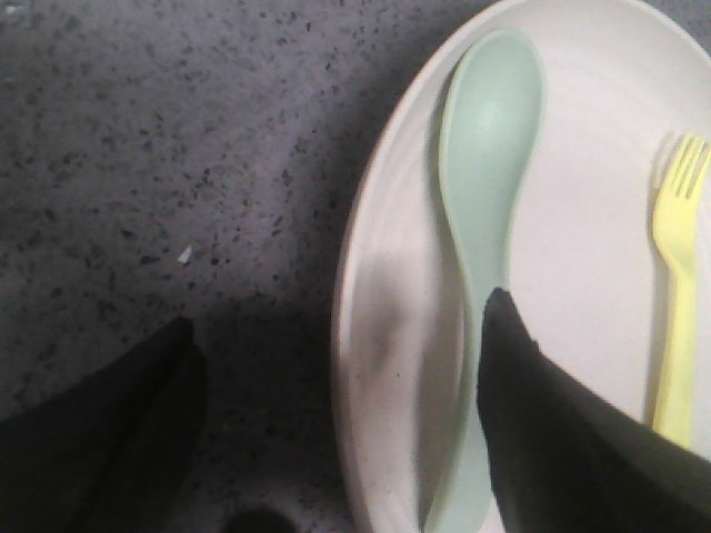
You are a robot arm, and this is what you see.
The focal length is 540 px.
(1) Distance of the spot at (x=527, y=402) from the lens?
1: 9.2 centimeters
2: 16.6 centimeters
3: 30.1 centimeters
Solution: 1
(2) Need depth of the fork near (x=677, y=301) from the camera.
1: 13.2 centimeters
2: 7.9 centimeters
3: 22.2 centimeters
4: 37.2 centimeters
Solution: 3
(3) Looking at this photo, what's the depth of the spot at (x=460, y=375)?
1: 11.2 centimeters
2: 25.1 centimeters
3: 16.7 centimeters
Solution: 3
